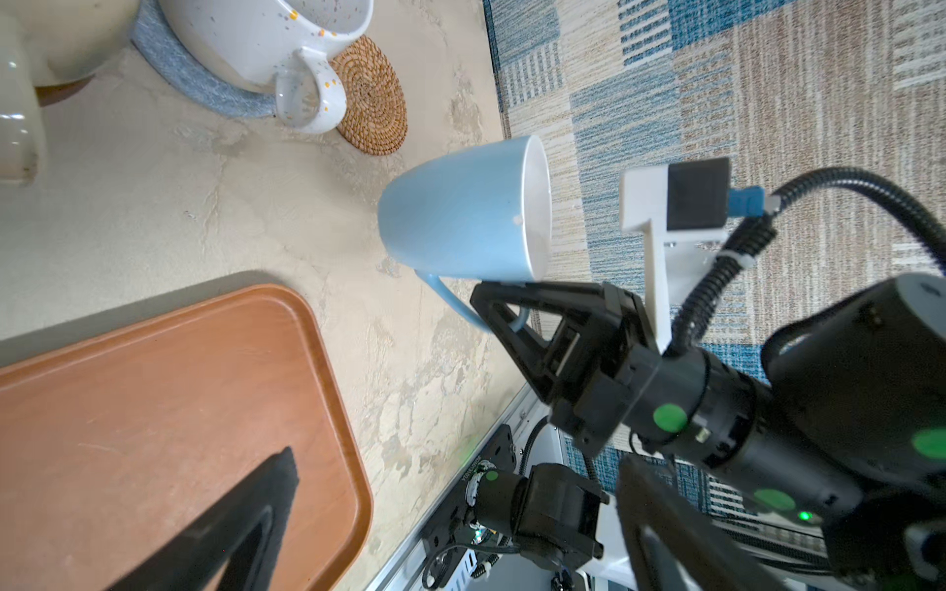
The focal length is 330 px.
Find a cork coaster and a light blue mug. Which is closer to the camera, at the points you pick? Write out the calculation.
Cork coaster: pixel (372, 126), depth ≈ 32.2 cm
Light blue mug: pixel (464, 212), depth ≈ 18.6 cm
Depths: 18.6 < 32.2
Closer to the camera: light blue mug
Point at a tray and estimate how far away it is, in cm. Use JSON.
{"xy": [149, 413], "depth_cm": 18.2}
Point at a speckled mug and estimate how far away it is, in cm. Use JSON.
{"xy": [267, 44], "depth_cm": 17.6}
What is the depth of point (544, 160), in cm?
22.0
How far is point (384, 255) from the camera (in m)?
0.331
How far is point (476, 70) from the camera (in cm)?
49.8
